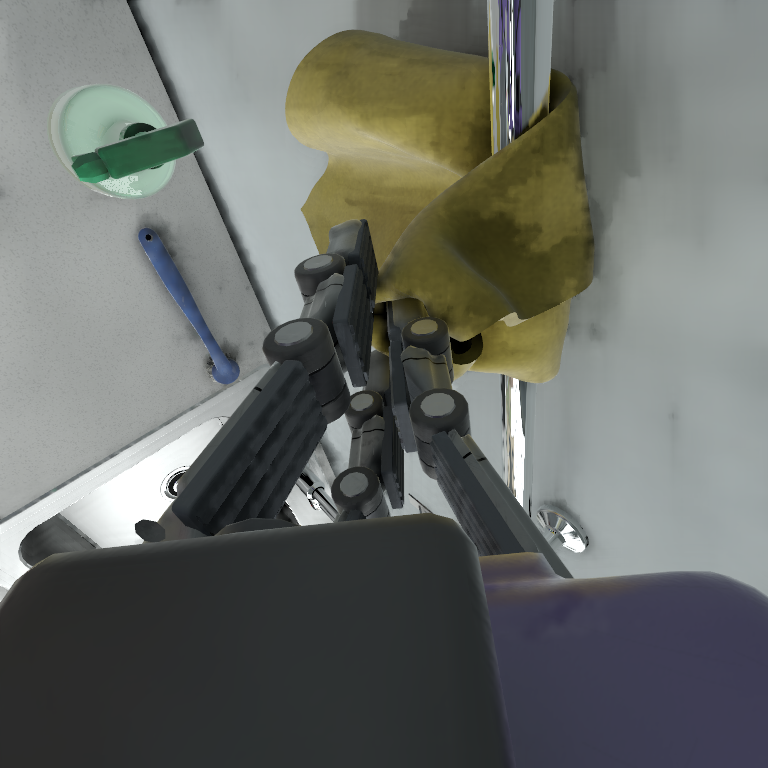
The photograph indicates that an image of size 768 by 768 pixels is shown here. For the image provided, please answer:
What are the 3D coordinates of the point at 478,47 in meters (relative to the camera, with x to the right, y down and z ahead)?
(0.045, -0.162, 0.202)

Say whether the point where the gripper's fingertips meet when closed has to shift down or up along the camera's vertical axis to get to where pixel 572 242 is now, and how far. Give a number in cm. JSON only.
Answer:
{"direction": "up", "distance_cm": 3.2}

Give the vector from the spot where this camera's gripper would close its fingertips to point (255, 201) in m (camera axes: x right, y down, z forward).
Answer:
(-0.154, -0.198, 0.344)

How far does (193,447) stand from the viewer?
89.7 centimetres

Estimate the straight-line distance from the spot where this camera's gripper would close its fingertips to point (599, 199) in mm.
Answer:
129

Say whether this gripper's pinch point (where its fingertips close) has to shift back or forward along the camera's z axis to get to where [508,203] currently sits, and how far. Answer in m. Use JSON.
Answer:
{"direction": "back", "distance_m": 0.018}

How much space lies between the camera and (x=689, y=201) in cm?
17.1

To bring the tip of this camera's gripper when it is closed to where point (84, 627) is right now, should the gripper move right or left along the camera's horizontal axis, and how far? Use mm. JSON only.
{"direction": "left", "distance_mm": 19}

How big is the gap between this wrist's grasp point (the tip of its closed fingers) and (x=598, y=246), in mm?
130

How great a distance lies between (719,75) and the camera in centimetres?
14.5

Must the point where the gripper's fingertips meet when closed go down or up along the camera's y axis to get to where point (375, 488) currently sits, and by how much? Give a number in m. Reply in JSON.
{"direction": "down", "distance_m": 0.048}

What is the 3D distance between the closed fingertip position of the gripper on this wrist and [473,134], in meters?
0.08

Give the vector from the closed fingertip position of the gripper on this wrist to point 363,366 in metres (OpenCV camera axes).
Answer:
(-0.007, 0.013, -0.049)

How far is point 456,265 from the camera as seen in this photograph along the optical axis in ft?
0.43

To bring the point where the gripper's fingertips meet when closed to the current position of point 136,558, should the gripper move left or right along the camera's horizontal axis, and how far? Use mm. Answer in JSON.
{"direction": "left", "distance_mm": 18}

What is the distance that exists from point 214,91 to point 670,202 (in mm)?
444

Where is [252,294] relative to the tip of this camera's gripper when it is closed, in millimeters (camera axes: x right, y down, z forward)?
(-210, -124, 514)

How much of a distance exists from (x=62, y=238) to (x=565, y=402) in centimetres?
56.9

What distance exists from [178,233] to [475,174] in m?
0.55

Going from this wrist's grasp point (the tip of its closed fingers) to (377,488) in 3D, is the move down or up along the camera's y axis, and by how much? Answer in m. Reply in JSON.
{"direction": "down", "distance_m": 0.048}
